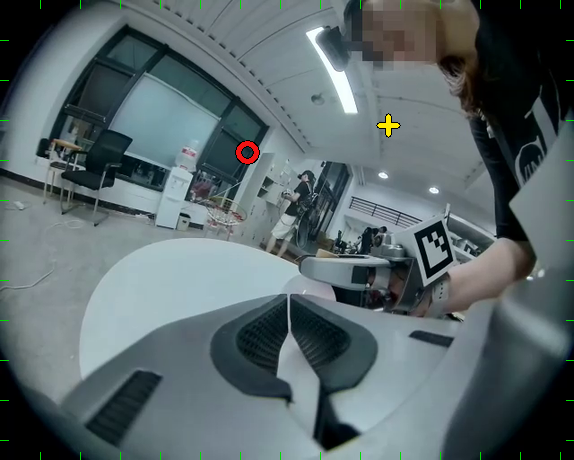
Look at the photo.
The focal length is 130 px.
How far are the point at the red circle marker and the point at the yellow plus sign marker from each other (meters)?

approx. 2.67 metres

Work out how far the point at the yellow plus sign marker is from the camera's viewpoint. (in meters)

approx. 1.55 metres

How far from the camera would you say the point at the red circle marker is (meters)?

approx. 2.59 metres

